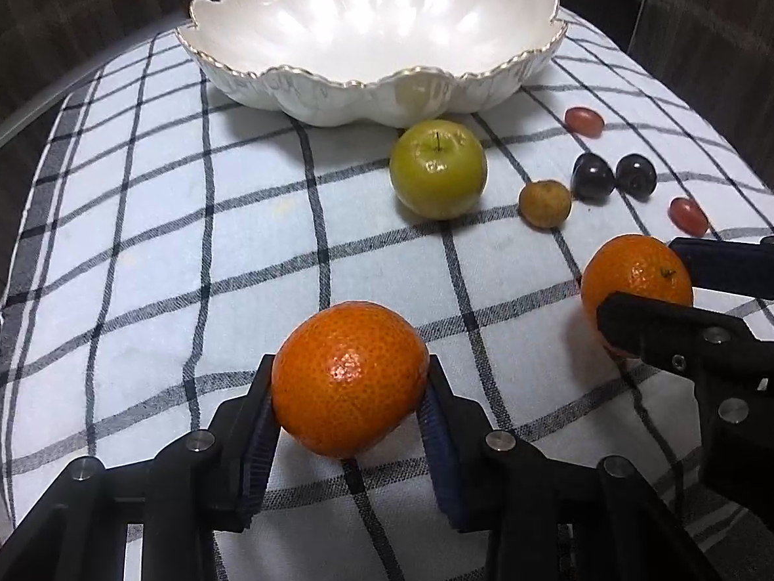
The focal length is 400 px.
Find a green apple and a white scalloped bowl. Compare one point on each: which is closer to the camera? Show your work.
Green apple: at (439, 167), depth ~ 17.2 cm
White scalloped bowl: at (399, 39), depth ~ 31.2 cm
Comparison: 17.2 < 31.2
Closer: green apple
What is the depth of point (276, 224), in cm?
20.9
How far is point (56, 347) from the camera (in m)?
0.170
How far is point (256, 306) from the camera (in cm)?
18.0
